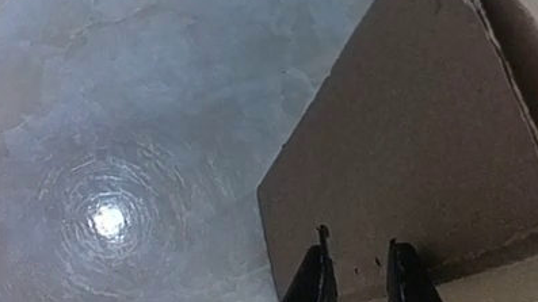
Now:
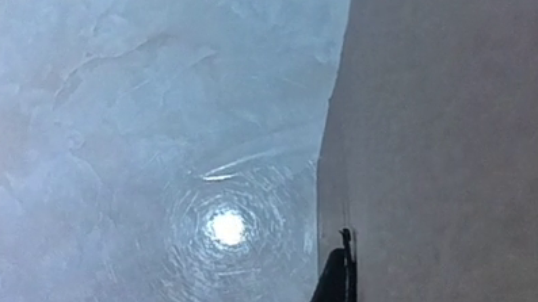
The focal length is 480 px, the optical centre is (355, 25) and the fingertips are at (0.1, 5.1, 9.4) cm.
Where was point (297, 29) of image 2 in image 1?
[256, 8]
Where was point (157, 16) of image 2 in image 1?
out of view
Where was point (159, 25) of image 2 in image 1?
out of view
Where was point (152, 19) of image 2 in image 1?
out of view
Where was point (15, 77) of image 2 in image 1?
[26, 35]
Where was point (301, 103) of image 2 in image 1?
[263, 61]
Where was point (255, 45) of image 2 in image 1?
[226, 18]
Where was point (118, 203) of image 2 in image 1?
[127, 135]
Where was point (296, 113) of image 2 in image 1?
[260, 68]
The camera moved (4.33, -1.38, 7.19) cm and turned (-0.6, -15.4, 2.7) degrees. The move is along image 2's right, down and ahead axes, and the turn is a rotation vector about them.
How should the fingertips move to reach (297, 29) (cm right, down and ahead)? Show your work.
Same point in image 1: (256, 8)
Lens distortion: small
Corrected for the turn = (256, 8) rotated by (0.6, 15.4, -2.7) degrees = (386, 5)
Disparity in x = 386 - 297 = 89 px
Pixels from centre = 386 - 355 = 31 px
Depth = (focal length * move right - pixels from centre * move ahead) / disparity = (480 * 4.33 - 31 * 7.19) / 89 = (2078.4 - 222.89) / 89 = 1855.51 / 89 = 20.8 cm
Right of the camera = (x - centre x) * depth / focal length = (297 - 355) * 20.8 / 480 = -2.5 cm
Down from the camera = (y - centre y) * depth / focal length = (29 - 25) * 20.8 / 480 = 0.2 cm
From the fingertips = (right, down, depth) - fingertips = (-2.5, 0.2, 20.8) - (0.1, 5.1, 9.4) = (-2.6, -4.9, 11.4) cm
Would closing now pinch that exact spot? no
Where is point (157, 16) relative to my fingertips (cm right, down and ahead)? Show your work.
Same point in image 1: out of view, so can't triangulate
Depth: about 20.6 cm
Right of the camera: about -9.0 cm
Down from the camera: about -0.4 cm
From the fingertips = (right, down, depth) - fingertips = (-9.0, -0.4, 20.6) - (0.1, 5.1, 9.4) = (-9.1, -5.5, 11.2) cm
Would closing now pinch that exact spot? no
